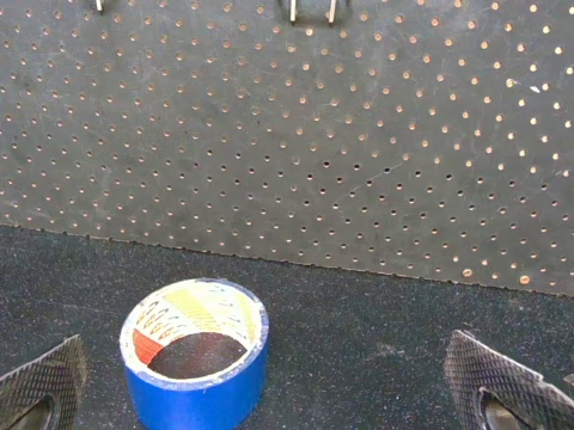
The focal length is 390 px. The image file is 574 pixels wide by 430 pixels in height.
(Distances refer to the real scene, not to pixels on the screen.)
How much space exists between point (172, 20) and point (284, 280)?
0.24m

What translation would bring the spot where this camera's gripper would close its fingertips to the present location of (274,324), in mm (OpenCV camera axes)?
(-6, 56, 214)

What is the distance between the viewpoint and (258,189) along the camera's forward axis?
0.35 metres

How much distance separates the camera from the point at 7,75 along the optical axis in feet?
1.10

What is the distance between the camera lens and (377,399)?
263mm

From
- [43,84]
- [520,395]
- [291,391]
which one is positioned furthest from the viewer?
[43,84]

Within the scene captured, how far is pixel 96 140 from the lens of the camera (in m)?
0.35

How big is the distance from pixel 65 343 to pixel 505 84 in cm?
32.3

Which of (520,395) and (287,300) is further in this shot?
(287,300)

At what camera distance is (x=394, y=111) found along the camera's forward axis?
313 mm

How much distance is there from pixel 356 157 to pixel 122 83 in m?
0.21

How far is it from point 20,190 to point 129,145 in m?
0.14

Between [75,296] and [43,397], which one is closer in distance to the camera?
[43,397]

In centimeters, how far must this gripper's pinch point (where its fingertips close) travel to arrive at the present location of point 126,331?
16.9

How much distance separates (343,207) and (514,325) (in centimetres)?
17.1

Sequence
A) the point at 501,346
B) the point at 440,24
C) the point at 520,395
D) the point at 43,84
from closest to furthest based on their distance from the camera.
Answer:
the point at 520,395, the point at 440,24, the point at 501,346, the point at 43,84

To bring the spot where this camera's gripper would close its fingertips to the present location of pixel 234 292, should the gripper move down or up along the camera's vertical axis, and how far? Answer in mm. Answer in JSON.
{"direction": "down", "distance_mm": 23}

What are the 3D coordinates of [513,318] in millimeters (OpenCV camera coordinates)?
(192, 88, 341)

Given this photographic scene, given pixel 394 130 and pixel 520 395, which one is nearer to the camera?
pixel 520 395

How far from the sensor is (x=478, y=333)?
321 mm

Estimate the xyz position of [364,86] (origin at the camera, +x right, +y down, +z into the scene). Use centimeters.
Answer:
(5.9, -10.0, 30.8)

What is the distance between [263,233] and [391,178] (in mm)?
127

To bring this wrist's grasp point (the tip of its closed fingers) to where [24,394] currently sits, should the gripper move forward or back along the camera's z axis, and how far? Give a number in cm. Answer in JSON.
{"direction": "back", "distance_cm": 2.9}

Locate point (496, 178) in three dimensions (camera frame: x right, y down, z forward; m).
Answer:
(0.171, -0.030, 0.327)

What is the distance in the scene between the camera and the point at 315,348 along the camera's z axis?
0.30 meters

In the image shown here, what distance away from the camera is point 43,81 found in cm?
33.5

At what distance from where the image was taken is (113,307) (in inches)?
12.37
